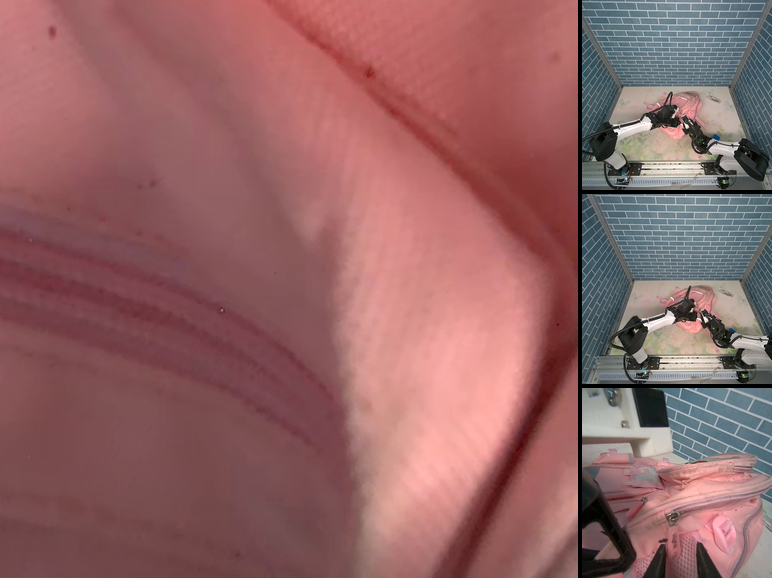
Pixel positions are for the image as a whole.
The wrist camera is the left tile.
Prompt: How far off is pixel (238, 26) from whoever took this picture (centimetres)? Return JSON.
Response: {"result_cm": 6.3}

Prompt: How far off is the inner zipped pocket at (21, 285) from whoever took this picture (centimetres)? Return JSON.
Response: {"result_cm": 8.7}

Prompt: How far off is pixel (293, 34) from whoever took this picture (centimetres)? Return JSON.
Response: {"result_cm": 6.3}

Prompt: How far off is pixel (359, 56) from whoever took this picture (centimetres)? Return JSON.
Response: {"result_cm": 6.4}

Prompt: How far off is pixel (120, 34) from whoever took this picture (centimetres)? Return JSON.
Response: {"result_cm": 7.1}

